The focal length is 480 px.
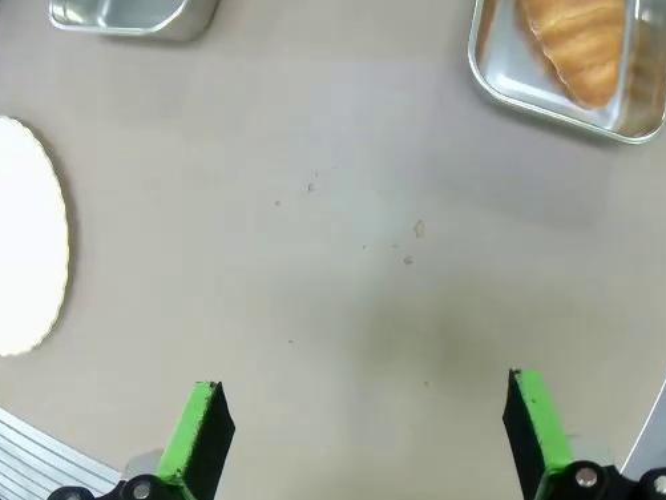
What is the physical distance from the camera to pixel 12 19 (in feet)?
1.15

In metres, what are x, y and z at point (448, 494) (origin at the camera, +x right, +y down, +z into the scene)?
(0.089, 0.188, 0.332)

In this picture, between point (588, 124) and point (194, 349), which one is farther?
point (194, 349)

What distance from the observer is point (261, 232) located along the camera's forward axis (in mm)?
332

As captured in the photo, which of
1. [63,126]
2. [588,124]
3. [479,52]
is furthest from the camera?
[63,126]

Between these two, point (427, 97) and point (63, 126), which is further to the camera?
point (63, 126)

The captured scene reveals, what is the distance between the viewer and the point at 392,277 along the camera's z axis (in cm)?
32.0

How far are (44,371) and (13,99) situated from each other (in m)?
0.26

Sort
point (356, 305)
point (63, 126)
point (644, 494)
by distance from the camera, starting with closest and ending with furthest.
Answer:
point (644, 494) < point (356, 305) < point (63, 126)

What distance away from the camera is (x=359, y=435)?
338 millimetres

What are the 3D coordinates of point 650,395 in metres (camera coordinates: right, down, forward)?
(0.240, 0.107, 0.296)

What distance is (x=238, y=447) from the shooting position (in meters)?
0.36

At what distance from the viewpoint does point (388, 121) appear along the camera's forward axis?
0.31 m

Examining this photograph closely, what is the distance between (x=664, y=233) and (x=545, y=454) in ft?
0.90

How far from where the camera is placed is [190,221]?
0.34 m

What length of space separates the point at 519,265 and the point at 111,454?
0.39 metres

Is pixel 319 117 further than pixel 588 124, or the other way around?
pixel 319 117

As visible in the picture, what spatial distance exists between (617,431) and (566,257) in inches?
5.72

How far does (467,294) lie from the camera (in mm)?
313

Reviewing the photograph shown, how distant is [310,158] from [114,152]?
15.7 cm

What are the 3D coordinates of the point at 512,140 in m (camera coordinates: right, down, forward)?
(0.117, -0.073, 0.296)

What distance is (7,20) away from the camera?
1.151ft

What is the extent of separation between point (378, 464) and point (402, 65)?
288 mm
